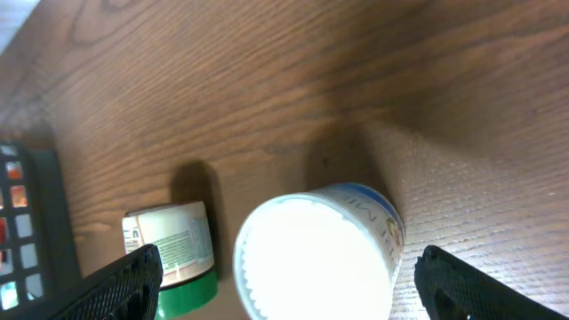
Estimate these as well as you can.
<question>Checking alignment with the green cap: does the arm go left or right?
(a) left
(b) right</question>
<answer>(a)</answer>
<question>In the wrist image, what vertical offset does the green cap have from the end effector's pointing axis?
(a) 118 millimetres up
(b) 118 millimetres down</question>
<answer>(b)</answer>
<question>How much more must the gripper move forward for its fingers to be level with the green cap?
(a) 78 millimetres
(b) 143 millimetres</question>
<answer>(a)</answer>
